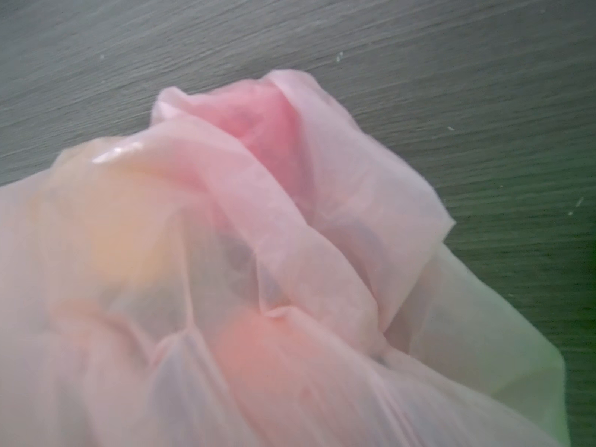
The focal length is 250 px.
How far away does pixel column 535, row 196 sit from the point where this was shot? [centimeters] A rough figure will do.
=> 13 cm
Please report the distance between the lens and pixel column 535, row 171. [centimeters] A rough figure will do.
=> 13 cm
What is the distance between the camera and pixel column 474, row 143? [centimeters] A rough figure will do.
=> 14 cm
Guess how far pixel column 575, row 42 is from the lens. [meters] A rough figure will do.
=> 0.13 m
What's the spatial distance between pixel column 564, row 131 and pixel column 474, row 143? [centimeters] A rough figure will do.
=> 4 cm
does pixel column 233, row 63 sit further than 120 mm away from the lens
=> yes
